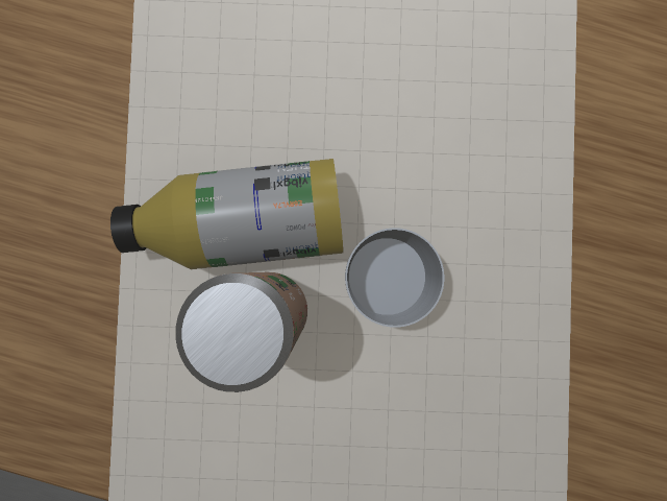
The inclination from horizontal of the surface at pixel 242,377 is 1°.
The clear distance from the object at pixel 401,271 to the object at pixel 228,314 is 2.8 cm.
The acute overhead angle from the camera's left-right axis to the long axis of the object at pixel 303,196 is 6°.
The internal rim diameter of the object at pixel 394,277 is 5.8 cm.
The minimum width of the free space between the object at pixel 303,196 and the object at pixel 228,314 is 0.6 cm.
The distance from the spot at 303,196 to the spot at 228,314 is 10.1 cm.
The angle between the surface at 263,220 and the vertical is 76°.
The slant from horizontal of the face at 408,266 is 0°.
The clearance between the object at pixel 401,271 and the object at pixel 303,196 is 0.5 cm.
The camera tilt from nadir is 2°.
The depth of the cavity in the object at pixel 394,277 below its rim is 4.7 cm.
